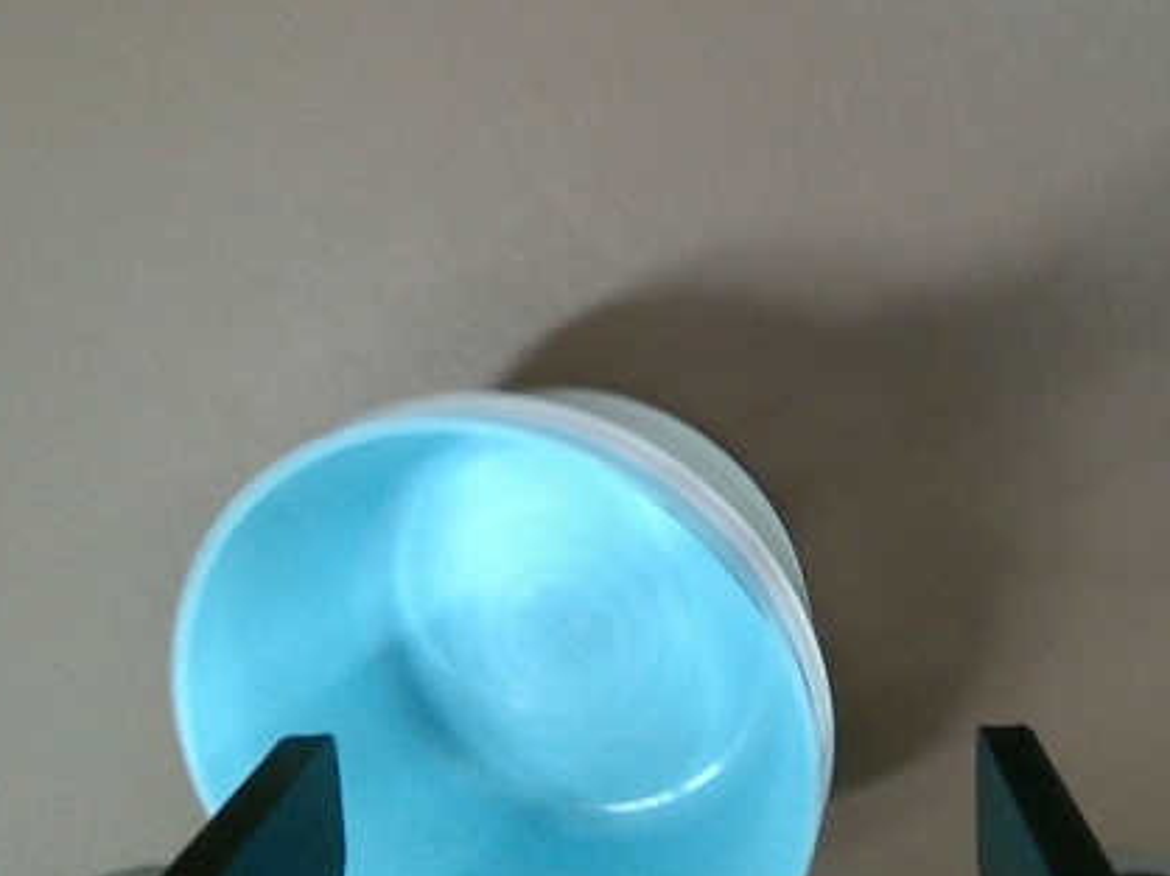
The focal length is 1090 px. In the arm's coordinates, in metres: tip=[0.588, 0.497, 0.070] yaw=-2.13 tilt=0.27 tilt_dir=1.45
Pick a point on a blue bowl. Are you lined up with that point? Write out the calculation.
Blue bowl: at (505, 773)
Spot straight below the gripper: (735, 605)
Gap right in the image ≈ -0.050 m
Gap up in the image ≈ -0.043 m
Image right, in the arm's axes = (cos(yaw), sin(yaw)) = (cos(-2.13), sin(-2.13)) = (-0.531, -0.848)
Image up, in the arm's axes = (-sin(yaw), cos(yaw)) = (0.848, -0.531)
Move = gap right × image right + gap up × image up = -0.050 × (-0.531, -0.848) + (-0.043) × (0.848, -0.531) = (-0.010, 0.065) m
Target = tip + move = (0.588, 0.497) + (-0.010, 0.065) = (0.578, 0.562) m
Distance to move = √((-0.010)² + 0.065²) = 0.066 m
Lined up (within 0.02 m)? 0.066 ≥ 0.02, so no
